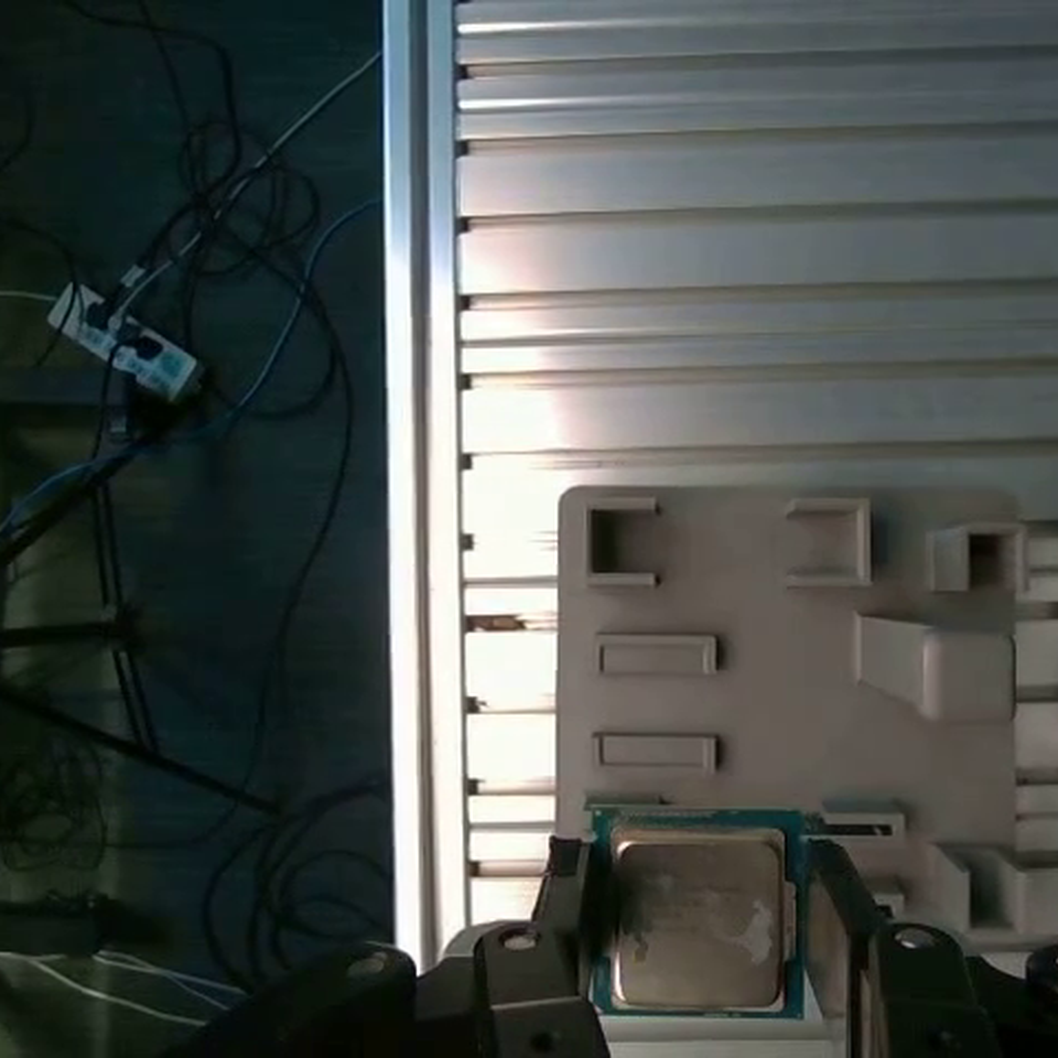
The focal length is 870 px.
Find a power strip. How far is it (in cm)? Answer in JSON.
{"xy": [164, 369], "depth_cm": 126.8}
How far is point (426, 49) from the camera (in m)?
0.44
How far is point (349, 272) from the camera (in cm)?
128.8
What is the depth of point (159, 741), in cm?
127.0
